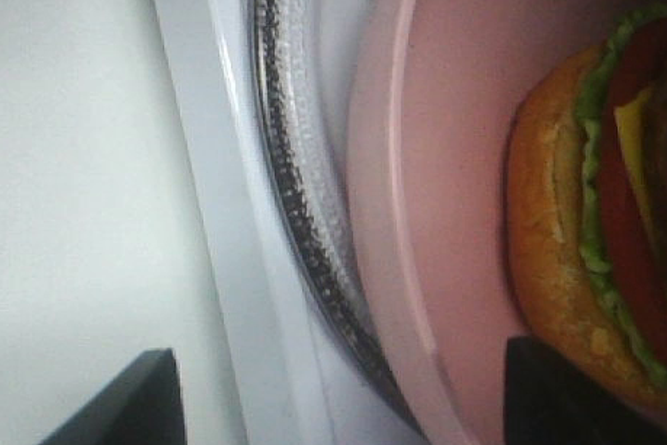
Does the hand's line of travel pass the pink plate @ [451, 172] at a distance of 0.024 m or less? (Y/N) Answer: N.
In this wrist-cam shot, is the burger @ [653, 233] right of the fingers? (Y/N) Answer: Y.
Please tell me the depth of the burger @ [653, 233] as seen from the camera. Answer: 0.180 m.
